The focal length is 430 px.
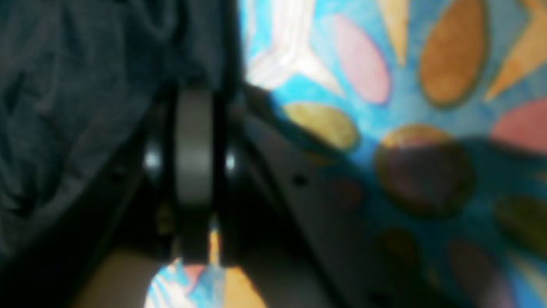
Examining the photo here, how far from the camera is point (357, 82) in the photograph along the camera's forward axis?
0.09 metres

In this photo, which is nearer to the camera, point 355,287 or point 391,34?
point 355,287

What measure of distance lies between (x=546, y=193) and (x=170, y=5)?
0.08 meters

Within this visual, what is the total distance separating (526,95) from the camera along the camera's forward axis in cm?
7.6

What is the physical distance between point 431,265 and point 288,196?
4.0cm

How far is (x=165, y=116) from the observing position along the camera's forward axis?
0.294 feet

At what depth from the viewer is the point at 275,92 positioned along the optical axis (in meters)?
0.10

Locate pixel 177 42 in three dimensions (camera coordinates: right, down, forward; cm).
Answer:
(-2.4, -2.8, 10.5)

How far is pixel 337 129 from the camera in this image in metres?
0.10

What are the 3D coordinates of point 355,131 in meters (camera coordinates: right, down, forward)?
(0.017, -0.005, 0.097)

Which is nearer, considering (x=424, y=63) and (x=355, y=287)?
(x=355, y=287)

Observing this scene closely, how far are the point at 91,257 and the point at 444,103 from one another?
6.7cm

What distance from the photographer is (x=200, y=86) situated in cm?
9.6

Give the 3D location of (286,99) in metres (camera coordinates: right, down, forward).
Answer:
(0.003, -0.013, 0.105)

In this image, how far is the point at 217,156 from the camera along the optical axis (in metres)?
0.09

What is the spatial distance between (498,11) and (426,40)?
0.039ft

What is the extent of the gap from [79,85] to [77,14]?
2.1 centimetres

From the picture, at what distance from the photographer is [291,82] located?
10.2cm

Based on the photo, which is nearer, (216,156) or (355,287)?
(355,287)

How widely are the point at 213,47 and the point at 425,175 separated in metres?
0.05

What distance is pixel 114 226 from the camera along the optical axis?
2.61 inches
